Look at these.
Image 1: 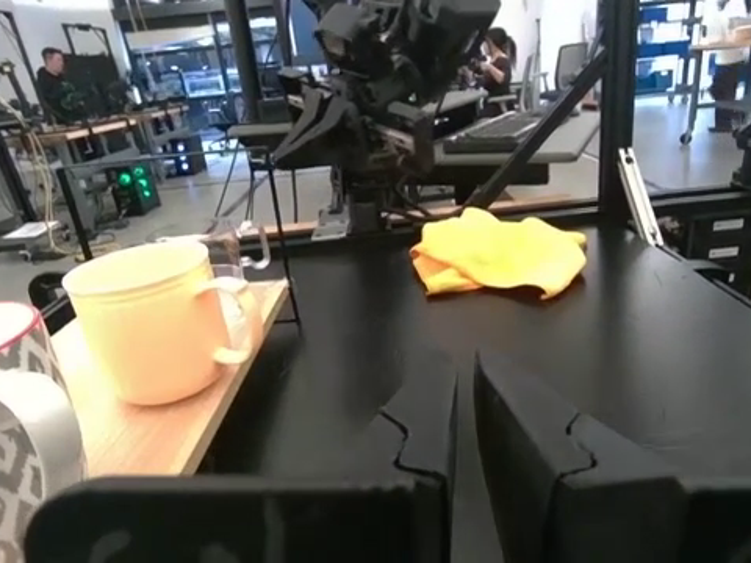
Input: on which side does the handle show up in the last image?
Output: left
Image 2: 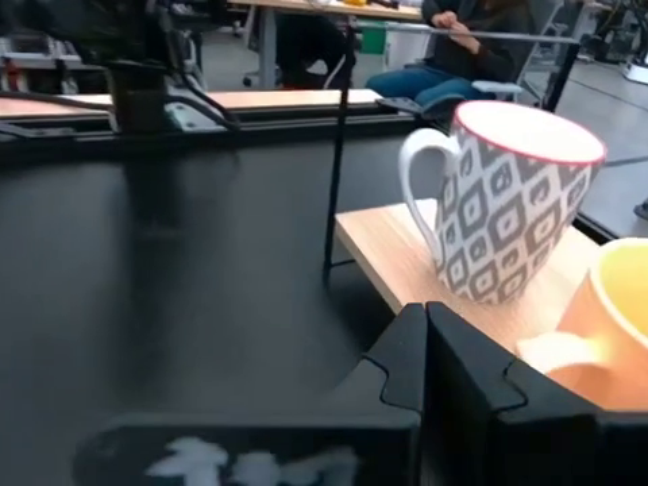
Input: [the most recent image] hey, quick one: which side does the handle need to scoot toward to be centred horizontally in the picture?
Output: left
